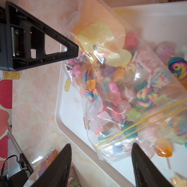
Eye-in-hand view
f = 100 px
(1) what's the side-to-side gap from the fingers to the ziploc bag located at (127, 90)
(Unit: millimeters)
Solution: Looks like 39 millimeters to the right.
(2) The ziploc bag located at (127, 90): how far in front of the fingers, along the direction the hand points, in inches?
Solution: Looks like 2.8 inches.
